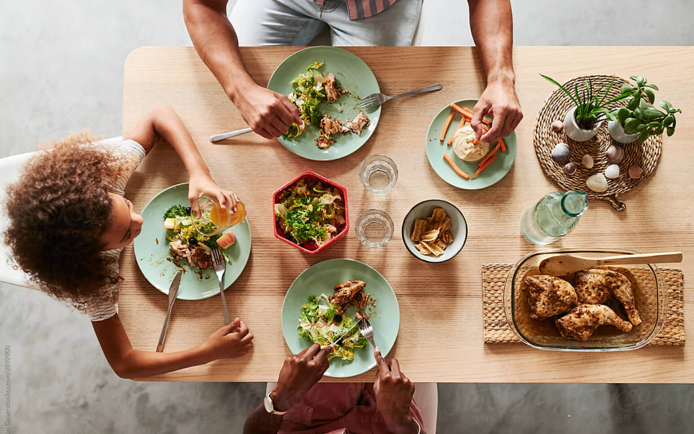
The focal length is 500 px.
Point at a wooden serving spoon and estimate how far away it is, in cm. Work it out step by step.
Position in the image: (590, 263)
Edges: (540, 267), (681, 255)
Span in pixels = √((681 - 540)² + (267 - 255)²) = 142 px
Physical span ≈ 30.3 cm
Depth = focal length × physical span / span in pixels = 500 × 30.3 / 142 = 106.7 cm
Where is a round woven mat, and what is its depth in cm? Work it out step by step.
Position in the image: (591, 146)
Edges: (542, 105), (637, 184)
Span in pixels = √((637 - 542)² + (184 - 105)²) = 124 px
Physical span ≈ 29.6 cm
Depth = focal length × physical span / span in pixels = 500 × 29.6 / 124 = 119.4 cm
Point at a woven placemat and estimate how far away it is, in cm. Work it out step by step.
Position in the image: (507, 334)
Edges: (483, 303), (683, 311)
Span in pixels = √((683 - 483)² + (311 - 303)²) = 200 px
Physical span ≈ 46.5 cm
Depth = focal length × physical span / span in pixels = 500 × 46.5 / 200 = 116.2 cm
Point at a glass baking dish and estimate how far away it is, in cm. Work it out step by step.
Position in the image: (603, 333)
Edges: (504, 305), (666, 307)
Span in pixels = √((666 - 504)² + (307 - 305)²) = 162 px
Physical span ≈ 34.8 cm
Depth = focal length × physical span / span in pixels = 500 × 34.8 / 162 = 107.4 cm
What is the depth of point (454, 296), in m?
1.17
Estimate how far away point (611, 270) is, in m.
1.07
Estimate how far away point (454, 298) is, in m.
1.17
